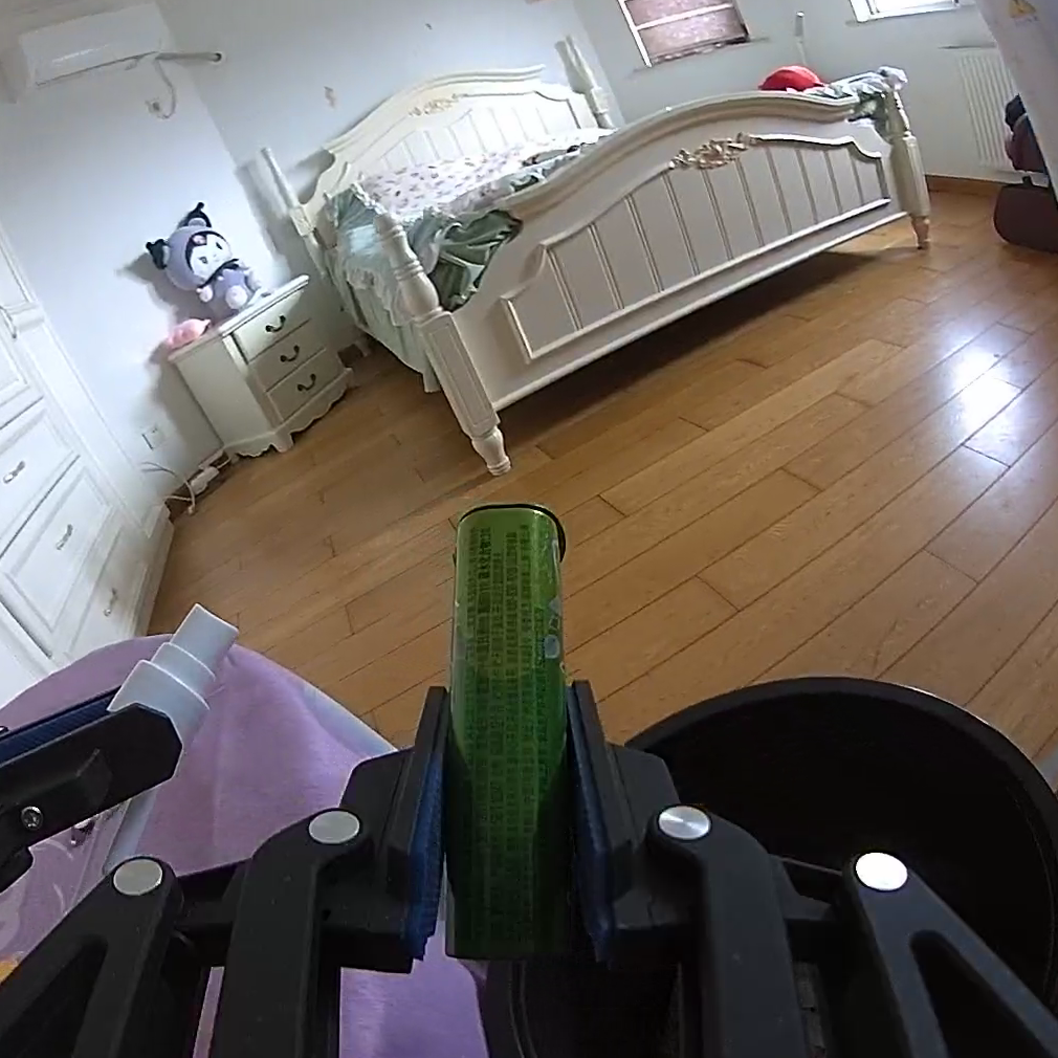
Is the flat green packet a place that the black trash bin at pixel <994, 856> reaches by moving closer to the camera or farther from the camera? closer
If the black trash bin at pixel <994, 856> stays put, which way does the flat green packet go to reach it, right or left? right
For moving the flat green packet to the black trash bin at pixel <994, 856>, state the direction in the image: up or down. down
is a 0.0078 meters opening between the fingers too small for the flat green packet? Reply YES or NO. YES
